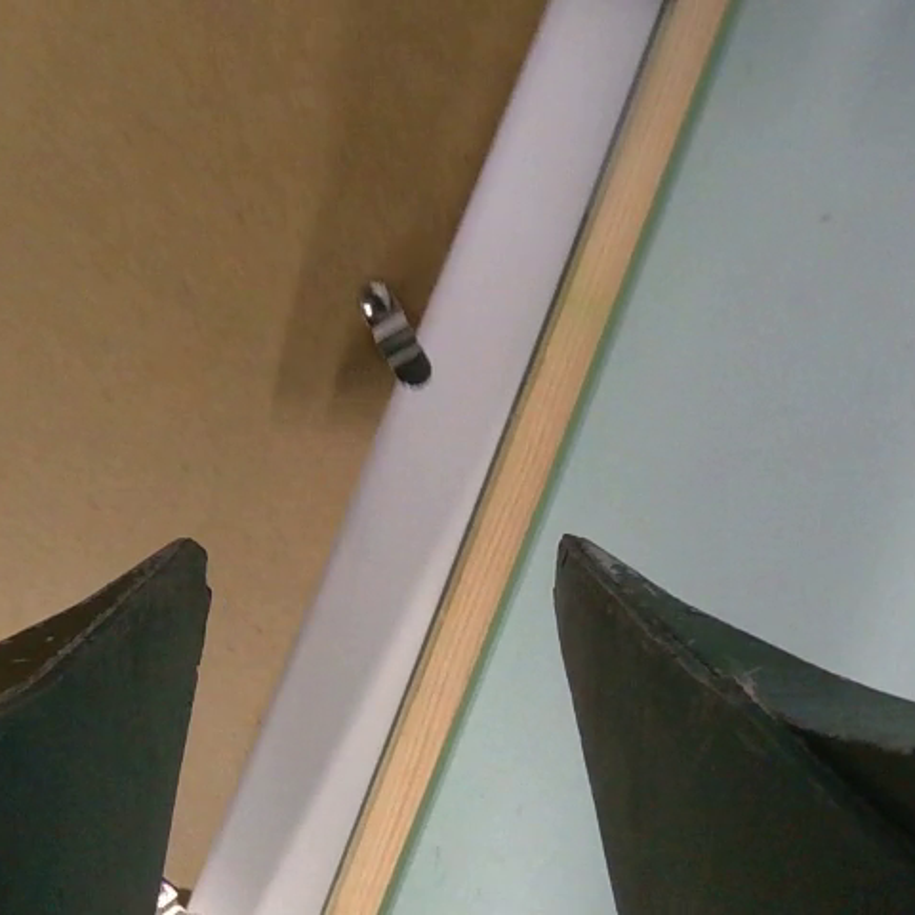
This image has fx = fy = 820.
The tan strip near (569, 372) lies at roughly 27.5cm from the camera.
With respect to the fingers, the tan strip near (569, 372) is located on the right.
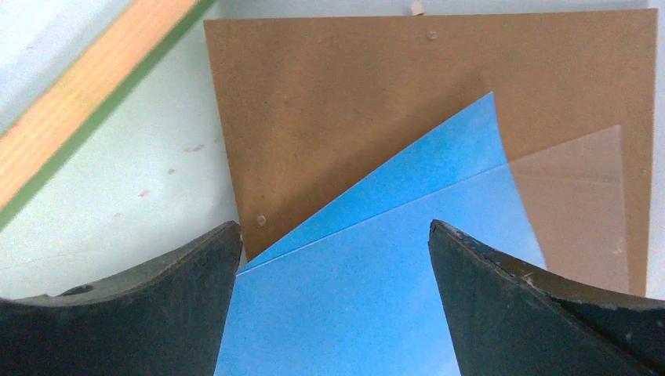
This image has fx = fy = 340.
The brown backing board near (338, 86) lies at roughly 17.1cm from the camera.
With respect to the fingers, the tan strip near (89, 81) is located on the left.
